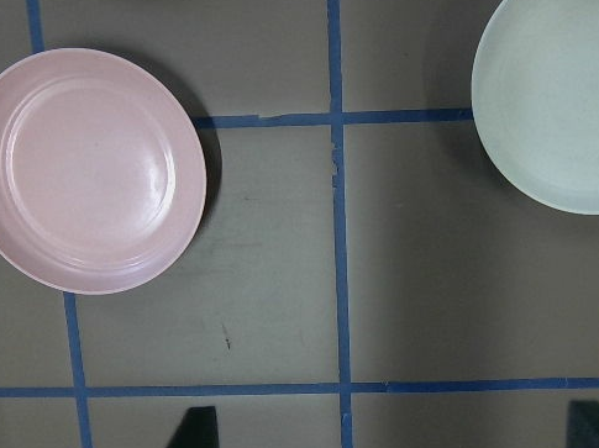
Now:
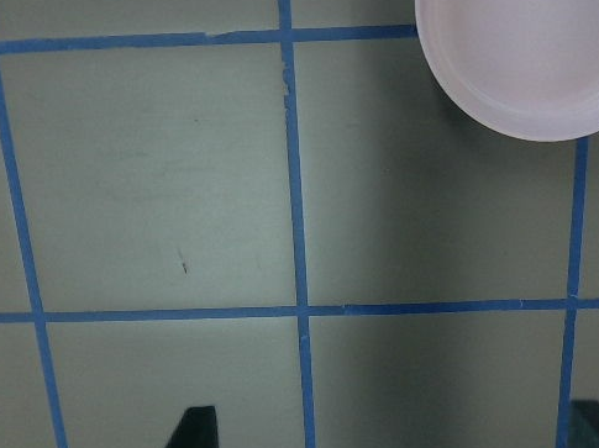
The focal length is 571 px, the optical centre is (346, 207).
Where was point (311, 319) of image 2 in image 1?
[353, 396]
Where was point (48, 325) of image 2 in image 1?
[89, 400]
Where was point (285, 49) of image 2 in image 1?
[335, 131]
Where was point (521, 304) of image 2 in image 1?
[567, 382]
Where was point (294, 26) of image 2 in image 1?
[345, 109]
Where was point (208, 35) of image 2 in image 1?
[260, 117]
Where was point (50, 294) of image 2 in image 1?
[92, 369]
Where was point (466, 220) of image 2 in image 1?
[511, 297]
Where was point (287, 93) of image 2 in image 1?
[335, 172]
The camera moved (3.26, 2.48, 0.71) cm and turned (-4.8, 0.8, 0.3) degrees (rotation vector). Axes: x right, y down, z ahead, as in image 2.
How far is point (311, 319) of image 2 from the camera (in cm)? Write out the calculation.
Same point in image 1: (353, 396)
Lens distortion: small
Corrected for the turn = (353, 396) rotated by (4.8, -0.8, -0.3) degrees = (346, 344)
Shift in x = 346 - 311 = 35 px
Pixels from centre = 346 - 346 = 0 px
Depth = (focal length × move right - pixels from centre × move ahead) / shift = (571 × 3.26 - 0 × 0.71) / 35 = (1861.46 - 0) / 35 = 1861.46 / 35 = 53.2 cm
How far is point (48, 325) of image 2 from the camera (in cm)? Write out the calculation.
Same point in image 1: (89, 400)
Lens distortion: small
Corrected for the turn = (89, 400) rotated by (4.8, -0.8, -0.3) degrees = (87, 350)
Shift in x = 87 - 48 = 39 px
Pixels from centre = 87 - 346 = -259 px
Depth = (focal length × move right - pixels from centre × move ahead) / shift = (571 × 3.26 - (-259) × 0.71) / 39 = (1861.46 - (-183.89)) / 39 = 2045.35 / 39 = 52.4 cm
